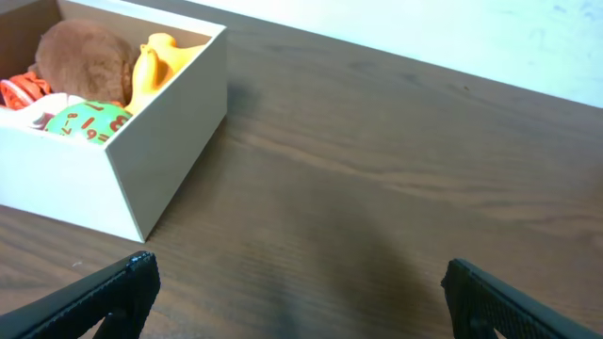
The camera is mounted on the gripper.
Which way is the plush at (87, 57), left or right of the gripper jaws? Hmm, left.
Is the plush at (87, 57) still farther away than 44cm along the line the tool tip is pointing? Nope
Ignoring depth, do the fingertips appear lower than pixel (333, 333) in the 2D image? Nope.
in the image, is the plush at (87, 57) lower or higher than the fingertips The plush at (87, 57) is higher in the image.
